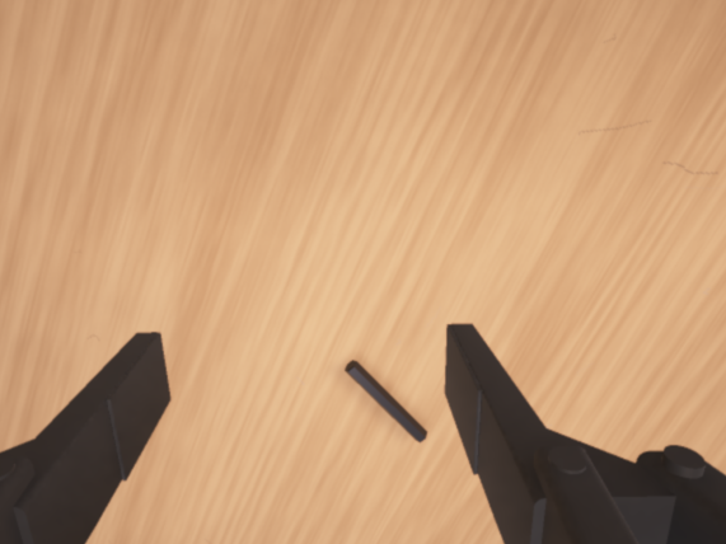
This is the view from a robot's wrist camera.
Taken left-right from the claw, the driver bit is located 27 mm to the right.
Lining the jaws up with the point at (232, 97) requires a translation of 28 mm to the left and 59 mm up.
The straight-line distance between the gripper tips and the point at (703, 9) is 171 mm.
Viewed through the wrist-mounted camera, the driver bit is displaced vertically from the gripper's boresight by 55 mm down.
